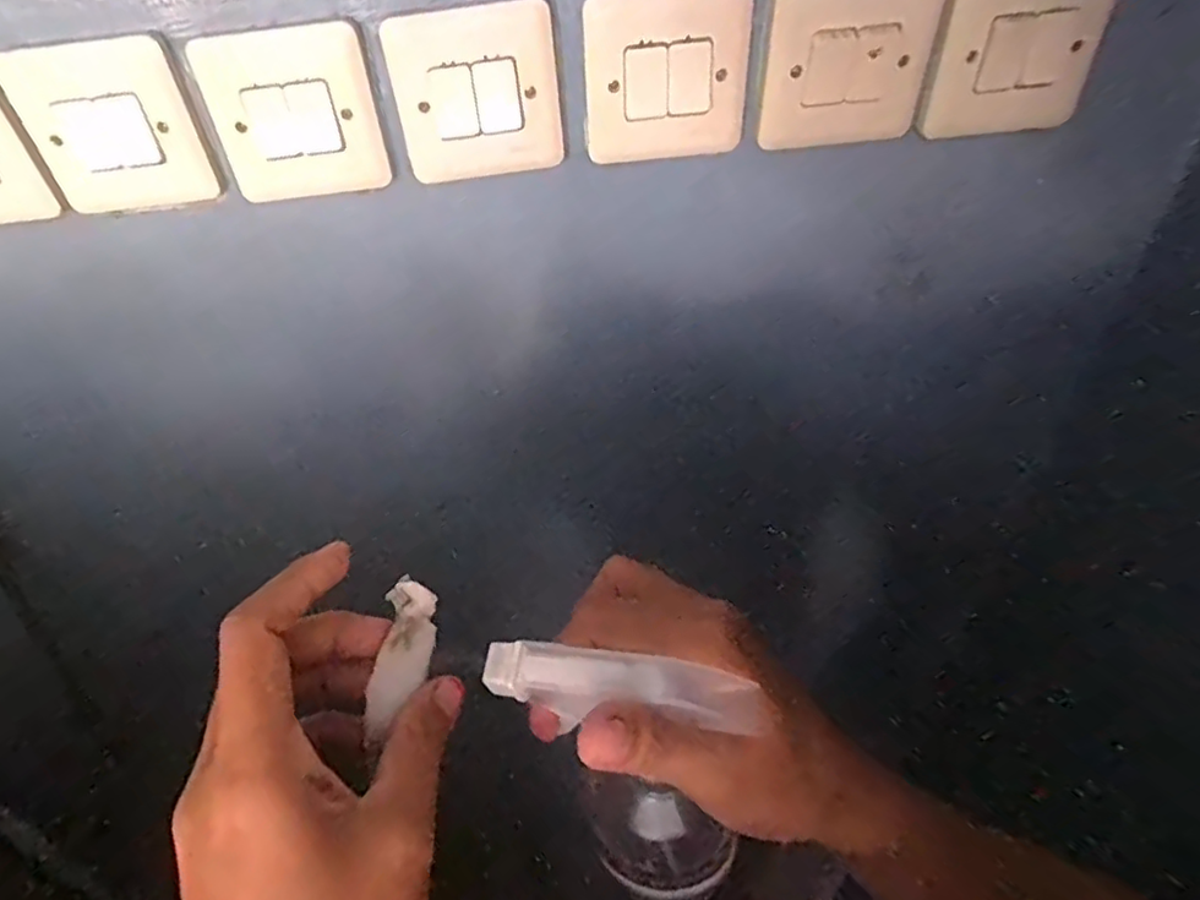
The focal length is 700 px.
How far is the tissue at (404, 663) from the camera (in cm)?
24.3
